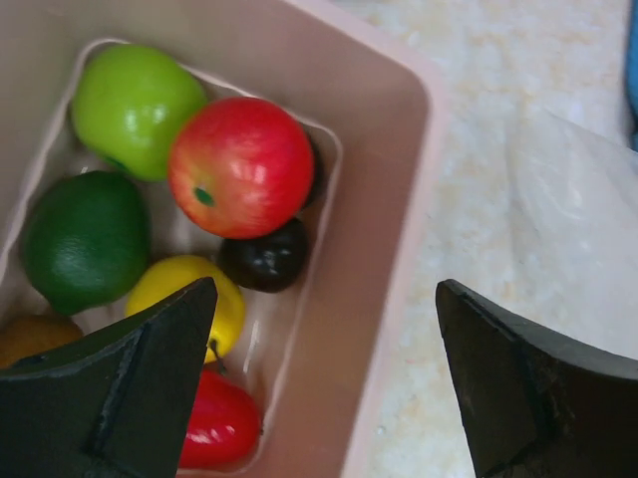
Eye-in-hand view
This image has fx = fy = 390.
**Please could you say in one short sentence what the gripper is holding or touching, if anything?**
The gripper doesn't appear to be holding anything.

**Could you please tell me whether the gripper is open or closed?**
It is open.

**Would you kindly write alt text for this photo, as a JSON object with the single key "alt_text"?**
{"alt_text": "View from above of colourful toy-like fruits and vegetables in a pinkish-beige bin, with two dark gripper fingers at the bottom of the frame."}

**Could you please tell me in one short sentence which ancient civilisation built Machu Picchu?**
Machu Picchu was built by the Inca civilisation.

**Need to know the nearer one: the tub at (399, 149) or the red apple at (240, 164). Tell me briefly.**
The red apple, by the look of it.

**Say the depth of the food at (221, 189). Report lengths in inches. Answer in a sentence.**
The camera is 7.8 inches from the food at (221, 189).

